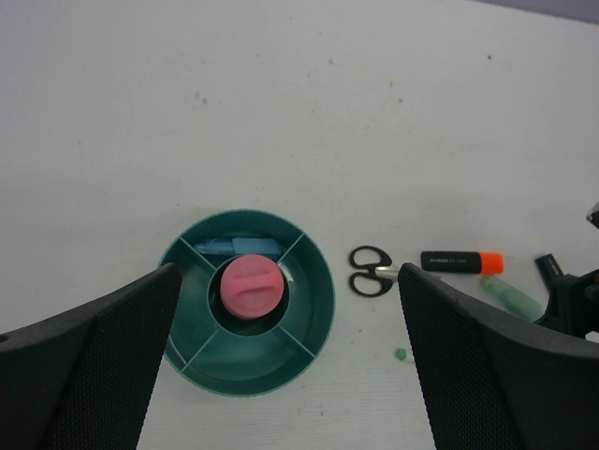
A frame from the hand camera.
Need the farther of the light-blue pen at pixel (235, 246) and pixel (405, 165) from the camera.

pixel (405, 165)

What depth would a depth sensor at the camera report for pixel (163, 87)? I need it in centimeters. Round it. Write numbers in words.

forty-three centimetres

Of pixel (65, 15) and pixel (553, 127), is the latter farther from the camera?

yes

If I'm looking through this camera, how far away is pixel (348, 52)? I need it in centimeters. Round it. Write numbers in words.

fifty centimetres

Is pixel (298, 15) at less than 100 centimetres from the camera?

yes

How far does pixel (280, 67) lie from the point of view of this shot? I need it in centimeters. Round it. Write numbers in words.

forty-seven centimetres

Compute the norm of the vector from the light-blue pen at pixel (235, 246) to pixel (405, 165). I need it in centimeters. Round it. Write numbers in words.

twenty-six centimetres

